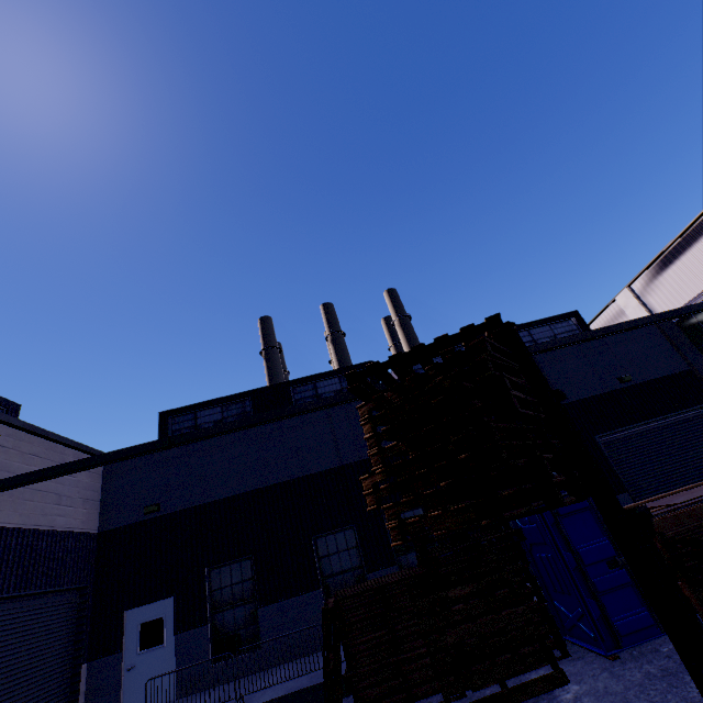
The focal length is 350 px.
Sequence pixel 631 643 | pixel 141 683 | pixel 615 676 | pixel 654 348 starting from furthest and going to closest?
1. pixel 654 348
2. pixel 141 683
3. pixel 631 643
4. pixel 615 676

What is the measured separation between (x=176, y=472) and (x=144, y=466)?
127 cm

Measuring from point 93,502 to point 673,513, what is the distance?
16.1 metres

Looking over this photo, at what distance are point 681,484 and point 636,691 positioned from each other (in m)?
11.2

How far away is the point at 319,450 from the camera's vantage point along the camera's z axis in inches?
520

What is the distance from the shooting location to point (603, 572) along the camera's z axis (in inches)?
254

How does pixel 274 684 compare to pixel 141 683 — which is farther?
pixel 141 683

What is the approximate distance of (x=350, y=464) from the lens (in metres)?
12.9

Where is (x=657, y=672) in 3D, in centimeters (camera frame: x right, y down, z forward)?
(444, 467, 511)

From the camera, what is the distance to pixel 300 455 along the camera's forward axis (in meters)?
13.1

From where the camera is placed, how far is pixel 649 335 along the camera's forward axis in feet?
50.6

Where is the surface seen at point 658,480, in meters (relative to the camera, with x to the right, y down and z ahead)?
(11.12, 4.67, 12.73)

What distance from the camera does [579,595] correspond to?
631 cm

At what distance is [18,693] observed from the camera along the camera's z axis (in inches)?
329

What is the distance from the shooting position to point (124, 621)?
35.3 feet

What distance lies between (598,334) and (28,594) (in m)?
15.6

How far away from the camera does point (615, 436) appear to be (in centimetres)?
1357

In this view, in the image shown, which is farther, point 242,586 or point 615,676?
point 242,586

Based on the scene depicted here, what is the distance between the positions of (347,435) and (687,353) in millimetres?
14638

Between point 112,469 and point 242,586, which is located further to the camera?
point 112,469

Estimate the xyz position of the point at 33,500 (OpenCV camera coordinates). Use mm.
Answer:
(-8863, 4148, 9797)

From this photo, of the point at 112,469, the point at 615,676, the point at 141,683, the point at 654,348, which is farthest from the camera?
the point at 654,348

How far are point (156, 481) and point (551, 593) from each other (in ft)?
41.0
